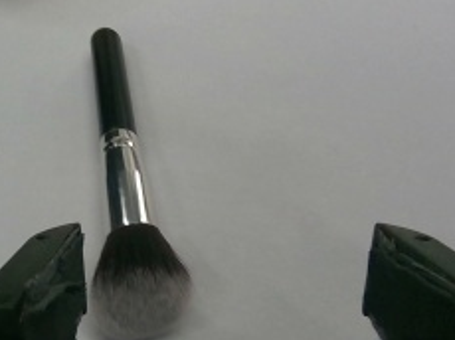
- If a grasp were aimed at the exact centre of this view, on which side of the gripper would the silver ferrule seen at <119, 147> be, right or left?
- Left
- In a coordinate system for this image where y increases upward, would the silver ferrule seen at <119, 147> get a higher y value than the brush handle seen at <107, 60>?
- No
